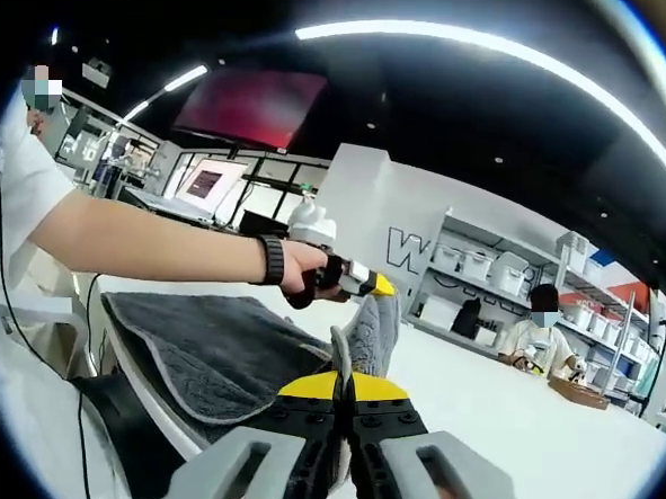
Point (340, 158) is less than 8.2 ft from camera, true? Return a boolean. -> false
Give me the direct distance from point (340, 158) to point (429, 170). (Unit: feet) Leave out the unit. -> 4.1
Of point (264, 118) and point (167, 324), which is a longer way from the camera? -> point (264, 118)
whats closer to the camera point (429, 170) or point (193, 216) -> point (193, 216)
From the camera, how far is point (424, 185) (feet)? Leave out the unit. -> 9.7
